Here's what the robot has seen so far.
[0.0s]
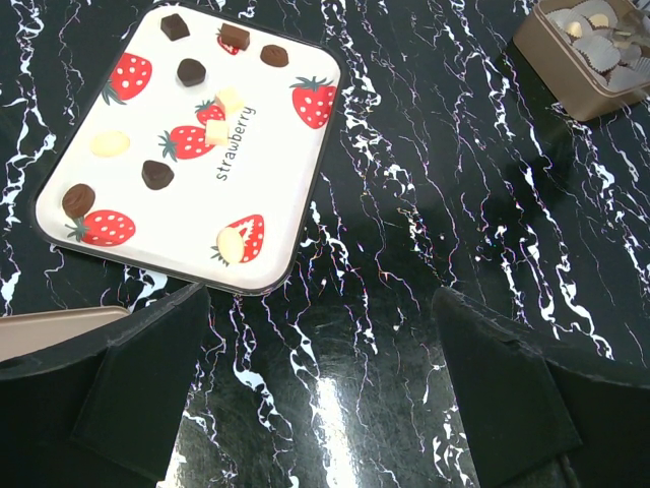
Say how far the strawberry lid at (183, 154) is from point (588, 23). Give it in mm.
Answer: 661 mm
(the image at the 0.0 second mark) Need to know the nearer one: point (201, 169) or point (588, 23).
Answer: point (201, 169)
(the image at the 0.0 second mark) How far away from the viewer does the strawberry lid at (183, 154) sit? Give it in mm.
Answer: 444 mm
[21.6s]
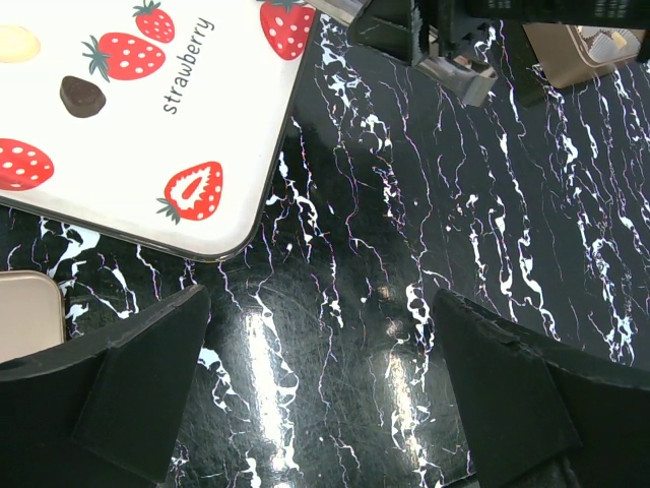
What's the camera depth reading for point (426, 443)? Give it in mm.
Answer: 391 mm
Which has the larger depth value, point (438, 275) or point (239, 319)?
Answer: point (438, 275)
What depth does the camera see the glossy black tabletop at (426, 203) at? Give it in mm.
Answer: 443 mm
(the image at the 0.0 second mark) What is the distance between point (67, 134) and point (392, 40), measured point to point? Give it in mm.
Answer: 446 mm
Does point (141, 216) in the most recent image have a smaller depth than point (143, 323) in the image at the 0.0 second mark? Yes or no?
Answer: no
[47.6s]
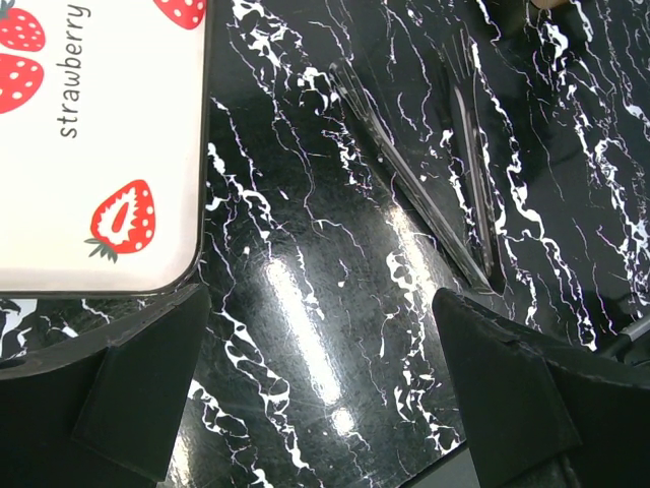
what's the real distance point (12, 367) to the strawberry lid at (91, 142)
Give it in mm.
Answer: 287 mm
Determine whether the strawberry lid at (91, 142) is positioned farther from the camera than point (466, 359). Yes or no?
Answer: yes
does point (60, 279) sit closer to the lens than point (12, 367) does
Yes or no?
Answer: no
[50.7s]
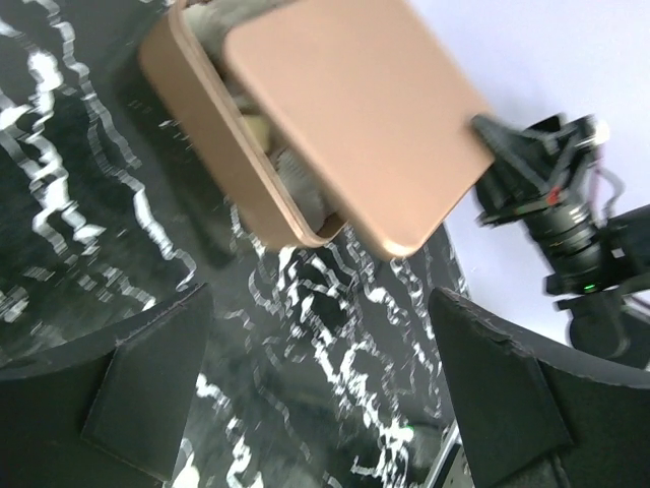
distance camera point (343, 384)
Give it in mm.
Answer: 381 mm
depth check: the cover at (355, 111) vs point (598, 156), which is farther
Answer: point (598, 156)
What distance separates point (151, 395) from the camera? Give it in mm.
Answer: 98 mm
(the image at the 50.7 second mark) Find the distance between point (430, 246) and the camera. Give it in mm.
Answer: 514 mm
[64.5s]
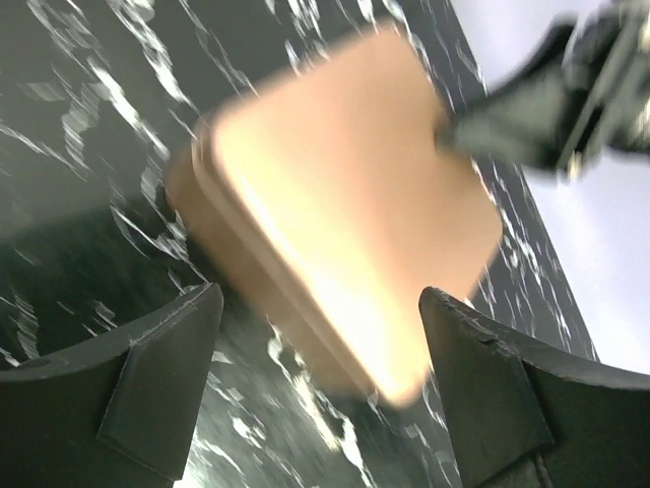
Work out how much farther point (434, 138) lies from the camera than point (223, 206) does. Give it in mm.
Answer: 78 mm
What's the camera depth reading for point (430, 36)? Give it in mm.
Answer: 428 mm
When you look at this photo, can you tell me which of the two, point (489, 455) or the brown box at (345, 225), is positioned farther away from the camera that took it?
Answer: the brown box at (345, 225)
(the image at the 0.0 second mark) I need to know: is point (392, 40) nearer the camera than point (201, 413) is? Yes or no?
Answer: no
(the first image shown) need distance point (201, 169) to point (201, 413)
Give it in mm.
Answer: 254 mm
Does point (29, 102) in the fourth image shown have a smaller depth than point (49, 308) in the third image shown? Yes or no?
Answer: yes
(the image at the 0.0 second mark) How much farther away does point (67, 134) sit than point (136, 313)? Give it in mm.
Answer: 318 mm
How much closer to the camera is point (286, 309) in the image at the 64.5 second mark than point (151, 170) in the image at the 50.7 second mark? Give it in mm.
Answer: 46 mm
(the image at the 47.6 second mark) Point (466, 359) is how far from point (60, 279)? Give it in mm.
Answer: 295 mm
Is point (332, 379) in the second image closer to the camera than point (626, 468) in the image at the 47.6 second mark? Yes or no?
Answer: no
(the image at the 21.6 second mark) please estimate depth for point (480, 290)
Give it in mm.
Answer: 450 mm
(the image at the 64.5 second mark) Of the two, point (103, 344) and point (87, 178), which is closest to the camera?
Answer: point (103, 344)
